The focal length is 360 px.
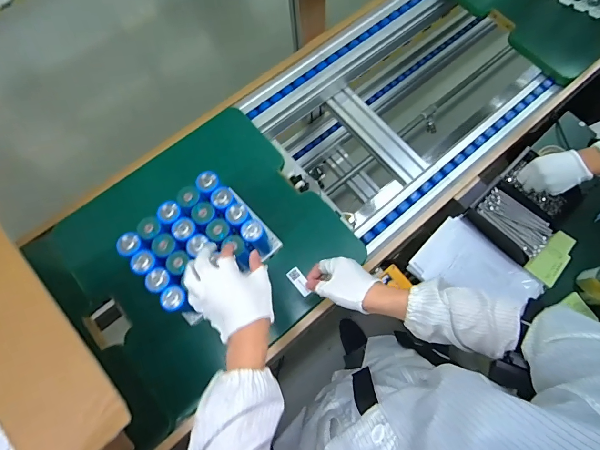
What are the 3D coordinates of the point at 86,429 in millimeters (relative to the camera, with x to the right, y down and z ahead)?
(-266, 256, 477)

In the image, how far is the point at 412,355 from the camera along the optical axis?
67.7cm

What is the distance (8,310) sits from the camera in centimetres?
51.8

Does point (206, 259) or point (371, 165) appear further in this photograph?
point (371, 165)

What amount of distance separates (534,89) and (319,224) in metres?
0.690

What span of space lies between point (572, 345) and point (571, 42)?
3.440ft

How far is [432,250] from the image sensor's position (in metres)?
0.778

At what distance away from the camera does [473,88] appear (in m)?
1.729

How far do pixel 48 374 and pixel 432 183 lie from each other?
795 mm

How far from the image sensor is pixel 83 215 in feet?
2.860

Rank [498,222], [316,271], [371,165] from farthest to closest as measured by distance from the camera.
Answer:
[371,165] > [498,222] > [316,271]

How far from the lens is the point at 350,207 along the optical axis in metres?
1.406

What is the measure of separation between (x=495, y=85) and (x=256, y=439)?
1.738 metres

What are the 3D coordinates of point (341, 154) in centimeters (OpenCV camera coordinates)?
(16.7, -27.9, 141.3)

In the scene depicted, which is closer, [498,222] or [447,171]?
[498,222]

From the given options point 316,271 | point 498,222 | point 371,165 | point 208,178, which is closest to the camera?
point 316,271

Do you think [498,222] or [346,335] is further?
[346,335]

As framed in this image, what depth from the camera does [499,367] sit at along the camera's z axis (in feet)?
1.521

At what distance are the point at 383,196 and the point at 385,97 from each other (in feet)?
1.365

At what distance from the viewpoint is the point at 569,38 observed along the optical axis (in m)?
0.998

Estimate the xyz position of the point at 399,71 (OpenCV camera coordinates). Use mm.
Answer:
(393, -601, 1385)

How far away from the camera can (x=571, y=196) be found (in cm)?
76.3

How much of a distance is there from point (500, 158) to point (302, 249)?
0.523m
